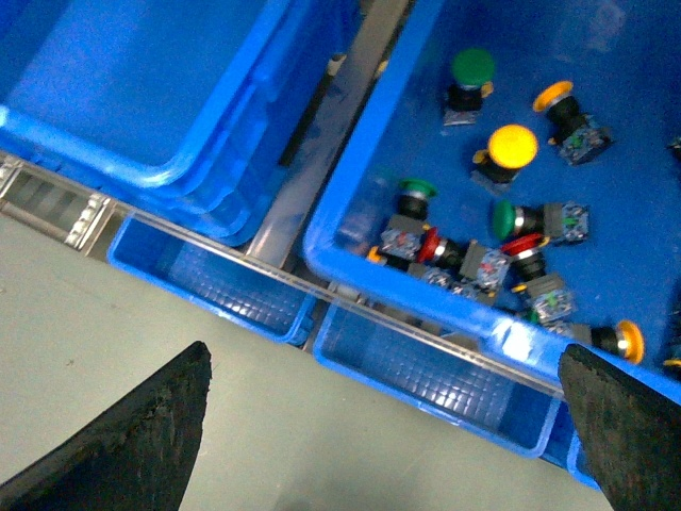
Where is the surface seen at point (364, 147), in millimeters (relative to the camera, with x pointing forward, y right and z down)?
(269, 15, -72)

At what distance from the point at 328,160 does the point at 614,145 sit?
281 millimetres

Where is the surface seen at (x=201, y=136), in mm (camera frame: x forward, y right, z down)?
(258, -84, -76)

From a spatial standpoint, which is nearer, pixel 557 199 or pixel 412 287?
pixel 412 287

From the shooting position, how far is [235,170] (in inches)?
12.41

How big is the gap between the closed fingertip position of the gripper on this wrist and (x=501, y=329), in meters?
0.147

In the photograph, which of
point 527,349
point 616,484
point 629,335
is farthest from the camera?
point 629,335

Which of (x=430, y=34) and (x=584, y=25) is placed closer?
(x=430, y=34)

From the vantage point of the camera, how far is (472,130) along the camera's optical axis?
0.421 metres

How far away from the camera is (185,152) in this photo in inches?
9.96

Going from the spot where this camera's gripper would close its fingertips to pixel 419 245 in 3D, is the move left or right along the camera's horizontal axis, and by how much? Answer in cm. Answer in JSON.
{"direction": "right", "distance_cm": 6.0}

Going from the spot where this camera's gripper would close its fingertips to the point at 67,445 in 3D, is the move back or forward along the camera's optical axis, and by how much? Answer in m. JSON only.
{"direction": "back", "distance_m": 0.036}

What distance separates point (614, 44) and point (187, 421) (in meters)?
0.528

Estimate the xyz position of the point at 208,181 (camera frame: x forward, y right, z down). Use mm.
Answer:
(282, -88, -53)

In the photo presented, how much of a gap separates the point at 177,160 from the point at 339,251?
11.1 cm

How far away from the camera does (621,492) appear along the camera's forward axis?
3.05 inches

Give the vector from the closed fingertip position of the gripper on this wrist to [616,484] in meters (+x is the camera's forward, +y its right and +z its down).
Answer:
(-0.023, 0.043, 0.020)

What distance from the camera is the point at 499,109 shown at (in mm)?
427

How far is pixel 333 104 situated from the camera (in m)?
0.402

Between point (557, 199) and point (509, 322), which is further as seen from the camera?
point (557, 199)

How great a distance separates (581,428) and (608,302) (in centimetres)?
32.7

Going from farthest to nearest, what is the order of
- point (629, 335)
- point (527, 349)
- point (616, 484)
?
point (629, 335) > point (527, 349) > point (616, 484)

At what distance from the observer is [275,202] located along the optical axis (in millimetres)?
381

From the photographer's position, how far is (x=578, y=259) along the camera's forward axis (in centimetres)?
37.6

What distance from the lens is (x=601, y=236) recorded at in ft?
1.255

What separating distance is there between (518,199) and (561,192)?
42mm

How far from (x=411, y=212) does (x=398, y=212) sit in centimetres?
1.2
